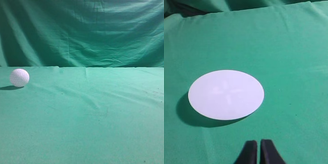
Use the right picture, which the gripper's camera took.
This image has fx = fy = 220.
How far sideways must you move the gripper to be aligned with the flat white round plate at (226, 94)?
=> left 5.0 cm
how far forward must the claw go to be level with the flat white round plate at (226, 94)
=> 22.1 cm
